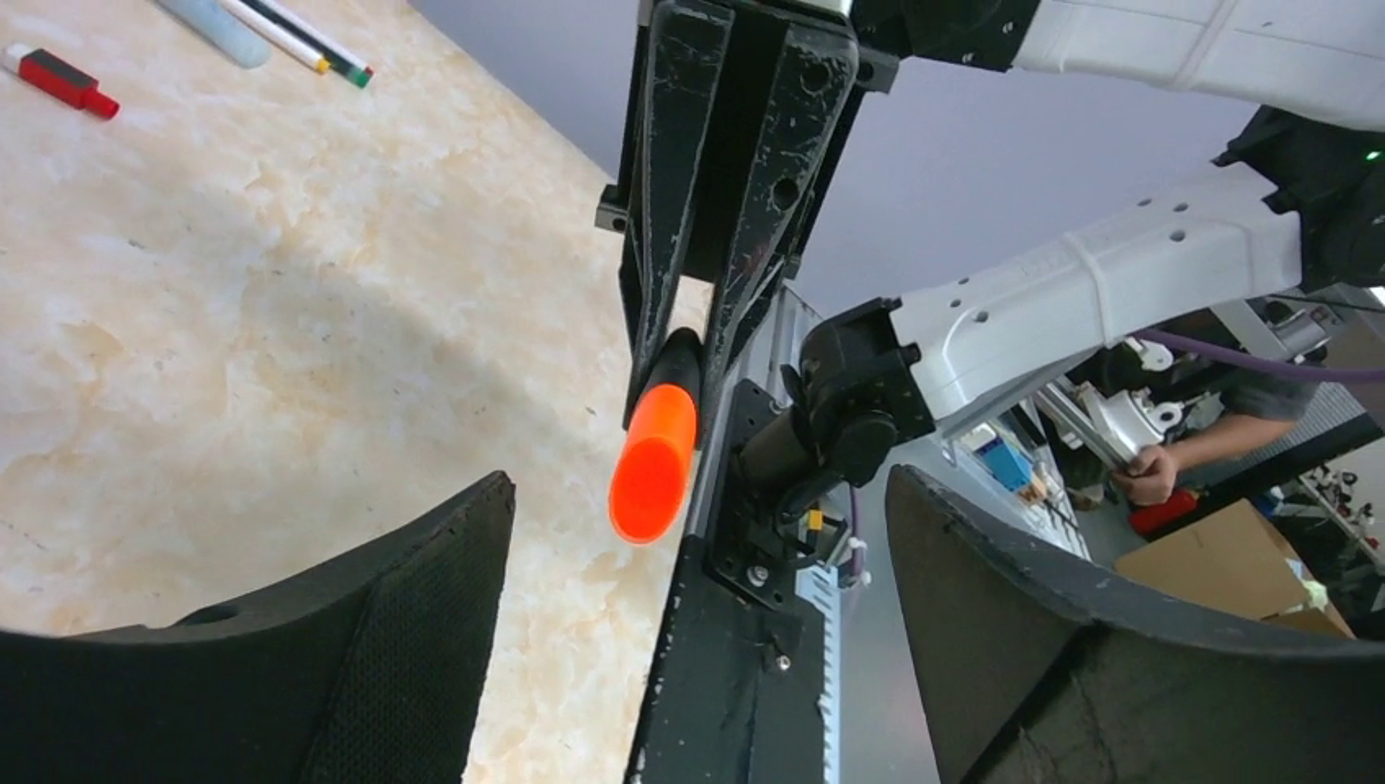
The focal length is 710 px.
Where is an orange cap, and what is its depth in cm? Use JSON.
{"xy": [655, 458], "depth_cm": 14.6}
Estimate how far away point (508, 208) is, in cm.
50.9
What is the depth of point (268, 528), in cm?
27.4
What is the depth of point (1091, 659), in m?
0.070
